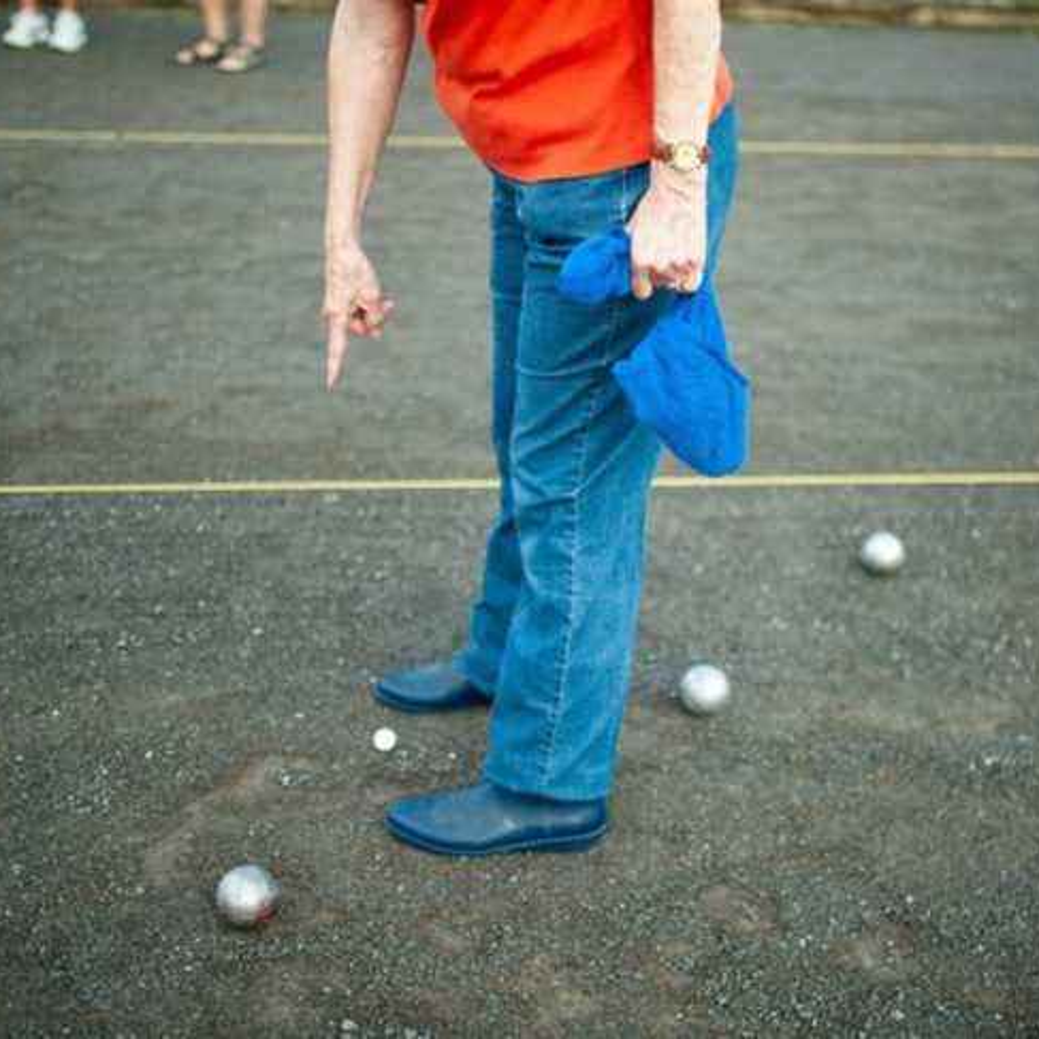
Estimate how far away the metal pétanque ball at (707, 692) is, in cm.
318.8
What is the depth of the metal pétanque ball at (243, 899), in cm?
251.4
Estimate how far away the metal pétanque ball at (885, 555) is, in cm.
379.3
